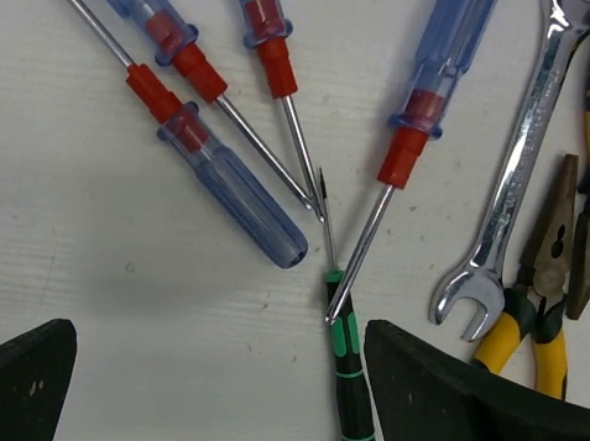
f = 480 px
- Say the gripper slides left. Does it end up farther from the pliers at <534, 310>?
a) Yes b) No
- a
- right or left: the black-and-green screwdriver at <353, 397> position relative to gripper in the photo?
a) right b) left
- a
- With the pliers at <534, 310> as the goal, is the required motion of the blue-and-red screwdriver at <215, 164> to the left or to the right in the image?
a) right b) left
- a
- If the black-and-green screwdriver at <353, 397> is your reference, is the pliers at <534, 310> up or down in this image?
a) up b) down
- a
